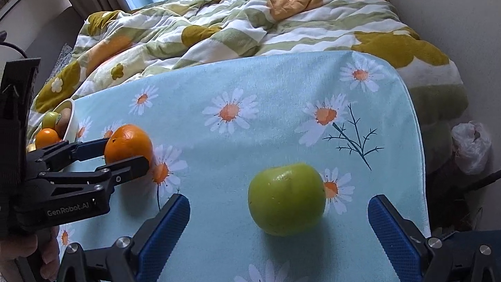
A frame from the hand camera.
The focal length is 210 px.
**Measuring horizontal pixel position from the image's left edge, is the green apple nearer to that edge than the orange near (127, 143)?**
No.

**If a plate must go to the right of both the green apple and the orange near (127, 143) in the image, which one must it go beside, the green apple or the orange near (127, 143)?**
The green apple.

